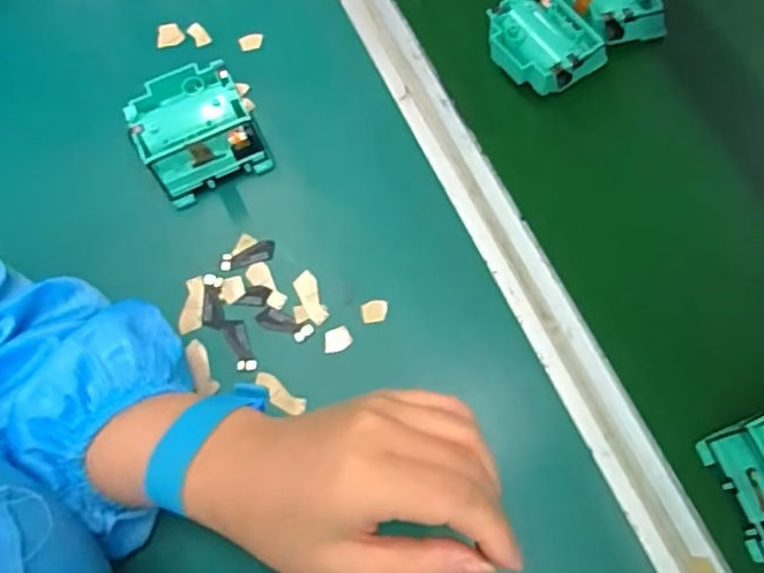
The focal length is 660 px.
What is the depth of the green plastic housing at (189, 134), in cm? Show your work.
Endpoints: (165, 73), (215, 187)
Physical span ~ 8.6 cm
Apparent span = sqrt((215 - 165)**2 + (187 - 73)**2) = 124 px
Depth = focal length * physical span / apparent span = 660 * 8.6 / 124 = 45.8 cm
